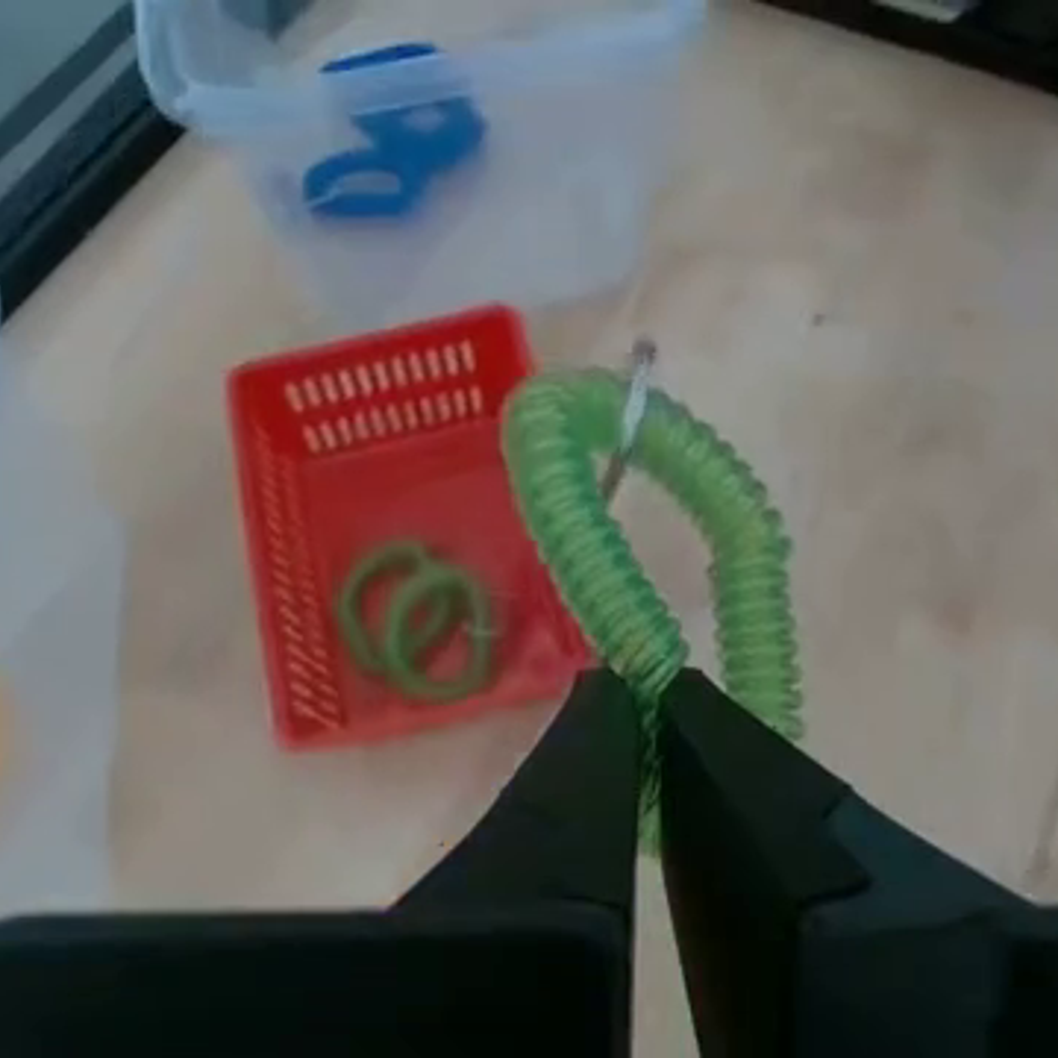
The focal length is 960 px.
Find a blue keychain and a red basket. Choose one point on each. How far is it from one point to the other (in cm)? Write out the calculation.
Blue keychain: pixel (365, 186), depth ≈ 32.5 cm
Red basket: pixel (365, 412), depth ≈ 38.3 cm
Offset in the image plane ≈ 7.1 cm
Depth offset = 38.3 - 32.5 = 5.8 cm
Total distance = √(offset in the image plane² + depth offset²) = √(7.1² + 5.8²) = 9.2 cm
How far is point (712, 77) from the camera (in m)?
0.49
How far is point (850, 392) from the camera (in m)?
0.41
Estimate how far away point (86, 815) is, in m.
0.34
